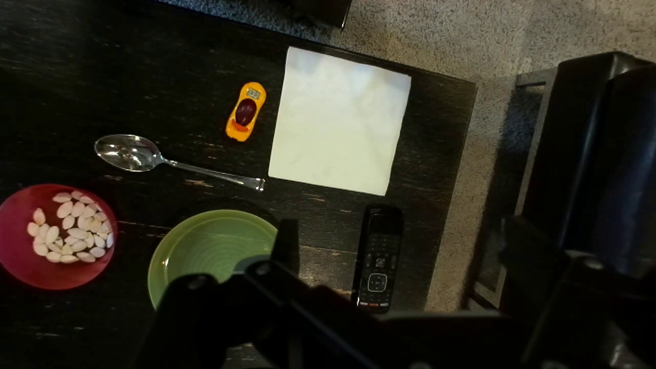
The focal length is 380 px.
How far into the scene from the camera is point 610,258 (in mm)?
671

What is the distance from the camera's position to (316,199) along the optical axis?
51.2 cm

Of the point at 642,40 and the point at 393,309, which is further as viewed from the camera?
the point at 642,40

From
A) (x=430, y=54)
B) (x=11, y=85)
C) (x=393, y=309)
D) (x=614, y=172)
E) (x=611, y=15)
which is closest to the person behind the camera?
(x=11, y=85)

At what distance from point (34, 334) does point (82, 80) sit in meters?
0.328

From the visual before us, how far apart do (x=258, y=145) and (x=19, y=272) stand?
307 millimetres

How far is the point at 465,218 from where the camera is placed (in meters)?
0.999

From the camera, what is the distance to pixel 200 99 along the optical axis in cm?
45.9

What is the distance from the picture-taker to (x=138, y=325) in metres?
0.502

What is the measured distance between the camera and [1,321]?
47.1cm

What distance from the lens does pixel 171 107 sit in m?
0.455

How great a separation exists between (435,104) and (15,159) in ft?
1.725

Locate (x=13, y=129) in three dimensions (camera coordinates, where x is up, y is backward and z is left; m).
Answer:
(0.066, -0.435, 0.367)

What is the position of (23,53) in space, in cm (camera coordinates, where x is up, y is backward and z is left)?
(15.1, -42.4, 34.7)

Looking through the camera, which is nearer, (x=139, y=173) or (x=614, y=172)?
(x=139, y=173)

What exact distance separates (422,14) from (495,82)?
0.843 ft

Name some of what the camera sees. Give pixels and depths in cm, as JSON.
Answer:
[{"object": "black remote", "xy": [380, 257], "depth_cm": 53.2}, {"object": "green plate", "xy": [216, 241], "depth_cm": 49.6}, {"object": "round reddish bowl", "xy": [15, 236], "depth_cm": 43.9}]

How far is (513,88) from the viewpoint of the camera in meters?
0.969
